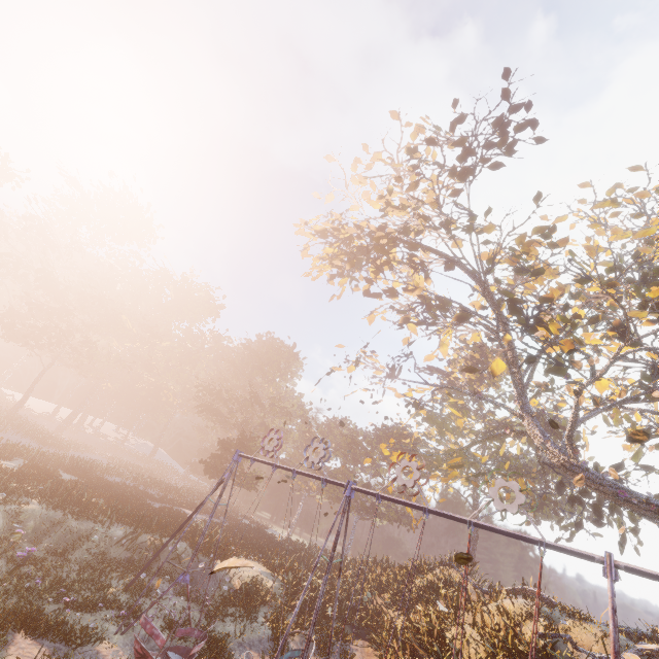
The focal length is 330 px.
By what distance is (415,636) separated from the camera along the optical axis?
14.1 m

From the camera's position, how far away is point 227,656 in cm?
1173

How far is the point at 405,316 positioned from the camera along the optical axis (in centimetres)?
2291

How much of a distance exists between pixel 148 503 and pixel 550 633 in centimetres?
2866

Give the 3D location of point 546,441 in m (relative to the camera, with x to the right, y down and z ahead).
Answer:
(10.97, 5.65, 16.67)

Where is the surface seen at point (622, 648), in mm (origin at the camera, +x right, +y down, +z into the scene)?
(10488, 11410, 11797)

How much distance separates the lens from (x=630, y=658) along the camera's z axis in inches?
197

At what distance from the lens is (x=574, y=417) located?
15672mm

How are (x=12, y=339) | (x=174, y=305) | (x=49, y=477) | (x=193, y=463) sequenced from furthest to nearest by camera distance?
(x=174, y=305), (x=193, y=463), (x=12, y=339), (x=49, y=477)

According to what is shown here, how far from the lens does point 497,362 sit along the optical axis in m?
16.8

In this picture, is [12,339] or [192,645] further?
[12,339]

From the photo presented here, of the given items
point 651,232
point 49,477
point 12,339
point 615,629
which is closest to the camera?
point 615,629

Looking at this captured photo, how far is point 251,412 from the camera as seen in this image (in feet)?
167

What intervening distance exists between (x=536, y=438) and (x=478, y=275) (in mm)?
9513

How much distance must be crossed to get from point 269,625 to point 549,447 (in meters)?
15.5

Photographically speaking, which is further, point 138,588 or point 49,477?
point 49,477

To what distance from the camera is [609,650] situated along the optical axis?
11.9 metres

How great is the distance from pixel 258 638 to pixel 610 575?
523 inches

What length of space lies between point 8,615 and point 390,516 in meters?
44.1

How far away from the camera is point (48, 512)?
1586cm

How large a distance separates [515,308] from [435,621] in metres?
14.2

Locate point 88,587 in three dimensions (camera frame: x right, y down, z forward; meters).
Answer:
(-9.01, 9.63, 12.30)

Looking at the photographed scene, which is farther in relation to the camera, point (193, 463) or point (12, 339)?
point (193, 463)
